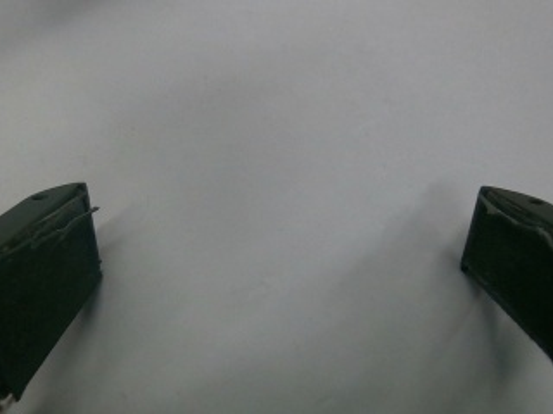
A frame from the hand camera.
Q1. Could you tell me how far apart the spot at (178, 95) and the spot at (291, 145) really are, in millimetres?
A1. around 39 mm

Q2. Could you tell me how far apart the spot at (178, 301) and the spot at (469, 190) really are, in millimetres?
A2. around 86 mm

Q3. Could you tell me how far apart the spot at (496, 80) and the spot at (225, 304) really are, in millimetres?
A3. around 114 mm

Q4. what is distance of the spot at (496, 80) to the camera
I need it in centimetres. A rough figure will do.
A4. around 13 cm

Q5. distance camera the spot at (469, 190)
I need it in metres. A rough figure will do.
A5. around 0.11 m

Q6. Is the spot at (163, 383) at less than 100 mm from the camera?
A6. yes

